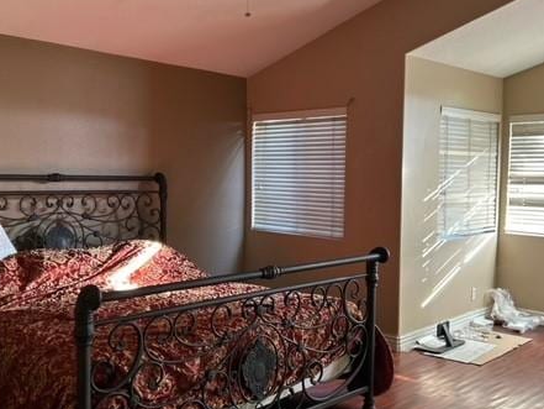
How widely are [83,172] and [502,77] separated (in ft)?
13.0

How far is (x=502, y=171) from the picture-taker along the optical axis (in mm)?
5868

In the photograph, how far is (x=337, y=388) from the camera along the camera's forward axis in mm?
3447

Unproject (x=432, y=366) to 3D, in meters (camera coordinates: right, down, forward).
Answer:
(1.16, 1.17, 4.33)

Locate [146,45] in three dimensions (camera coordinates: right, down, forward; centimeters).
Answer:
(-98, -124, 462)

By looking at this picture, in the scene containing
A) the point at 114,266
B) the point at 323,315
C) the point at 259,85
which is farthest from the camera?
the point at 259,85

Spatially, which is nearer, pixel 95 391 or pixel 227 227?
pixel 95 391

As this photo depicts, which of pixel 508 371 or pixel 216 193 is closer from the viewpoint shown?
pixel 508 371

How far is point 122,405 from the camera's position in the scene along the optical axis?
2.28 metres

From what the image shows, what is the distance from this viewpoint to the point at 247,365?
272 centimetres

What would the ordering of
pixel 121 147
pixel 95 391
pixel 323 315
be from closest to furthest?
pixel 95 391 < pixel 323 315 < pixel 121 147

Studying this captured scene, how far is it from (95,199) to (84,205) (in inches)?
4.1

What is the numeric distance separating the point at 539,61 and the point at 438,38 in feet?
5.33

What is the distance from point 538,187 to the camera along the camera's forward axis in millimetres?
5659

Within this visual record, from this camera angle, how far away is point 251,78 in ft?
18.5

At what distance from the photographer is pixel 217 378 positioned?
2637 millimetres

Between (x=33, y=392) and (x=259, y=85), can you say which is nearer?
(x=33, y=392)

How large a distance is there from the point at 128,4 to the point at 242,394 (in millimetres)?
2659

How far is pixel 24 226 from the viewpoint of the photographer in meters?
4.18

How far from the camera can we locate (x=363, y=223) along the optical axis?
4.83 metres

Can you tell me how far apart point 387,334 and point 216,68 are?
8.91 ft

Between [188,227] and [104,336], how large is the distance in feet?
8.79

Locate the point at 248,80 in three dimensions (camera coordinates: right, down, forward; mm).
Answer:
(-225, -1175, 5662)
